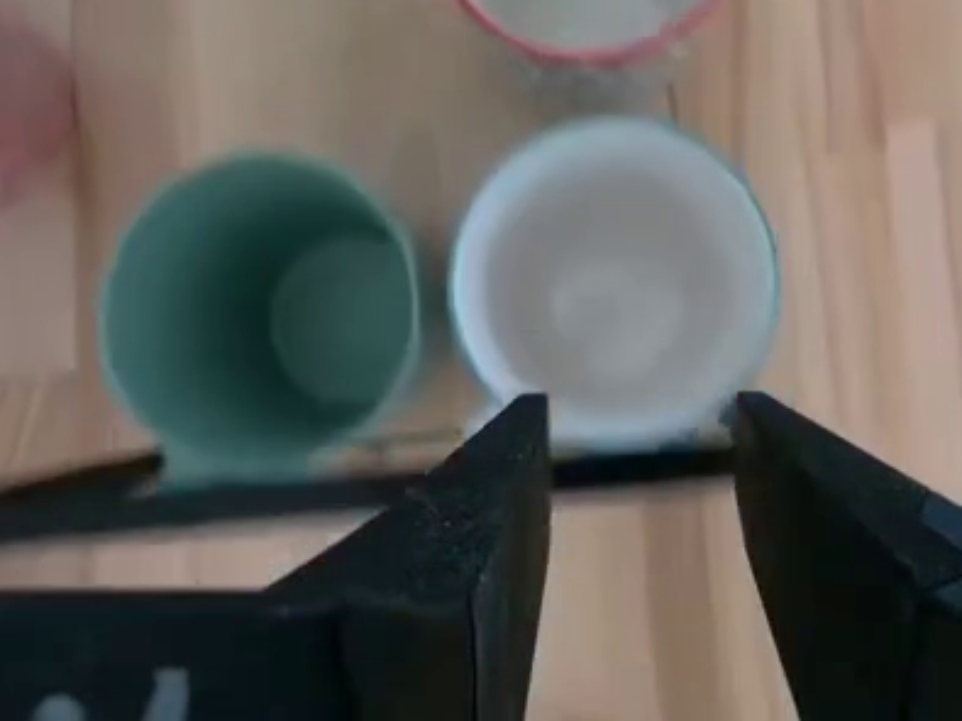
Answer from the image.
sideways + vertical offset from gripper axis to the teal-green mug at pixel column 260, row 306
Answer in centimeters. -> left 12.8, then down 5.5
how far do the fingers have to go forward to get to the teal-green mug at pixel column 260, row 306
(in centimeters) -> 17.7
